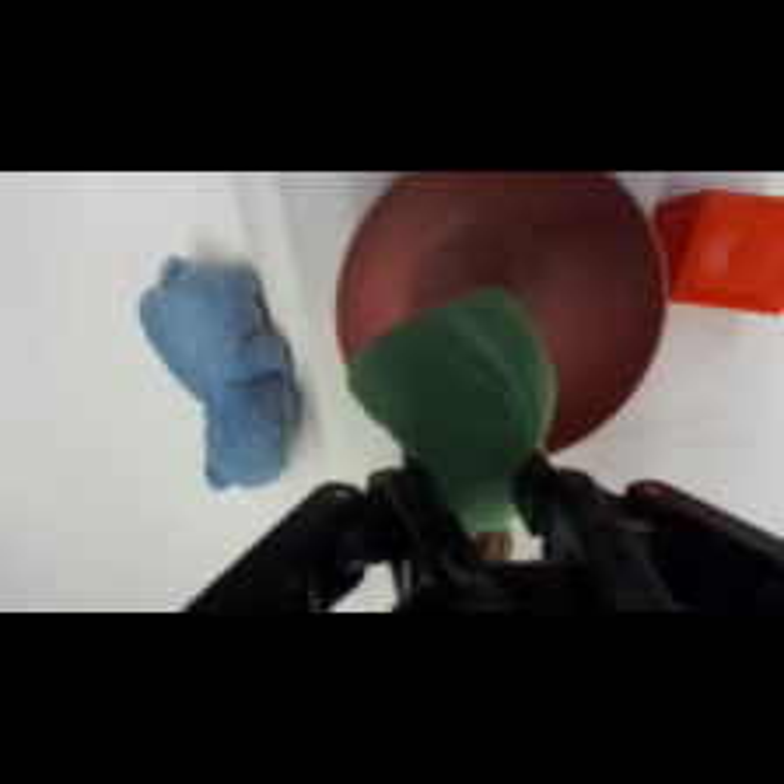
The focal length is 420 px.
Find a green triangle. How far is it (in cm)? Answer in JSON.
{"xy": [460, 400], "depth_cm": 14.1}
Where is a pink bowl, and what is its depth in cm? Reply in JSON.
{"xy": [544, 264], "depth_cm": 27.1}
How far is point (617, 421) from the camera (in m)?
0.296
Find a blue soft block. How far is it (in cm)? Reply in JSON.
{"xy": [225, 362], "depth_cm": 27.3}
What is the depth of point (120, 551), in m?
0.391
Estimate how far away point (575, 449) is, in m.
0.306
